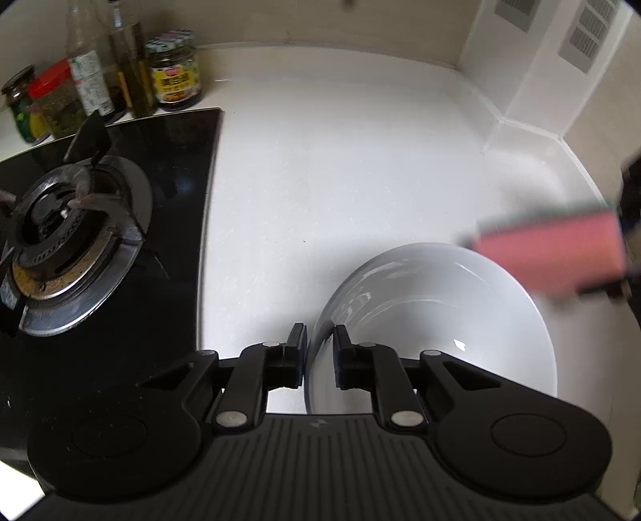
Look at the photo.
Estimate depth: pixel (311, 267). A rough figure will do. 23 cm.
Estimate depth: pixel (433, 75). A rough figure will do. 39 cm.
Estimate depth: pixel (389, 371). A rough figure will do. 8 cm.
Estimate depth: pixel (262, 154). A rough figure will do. 29 cm.
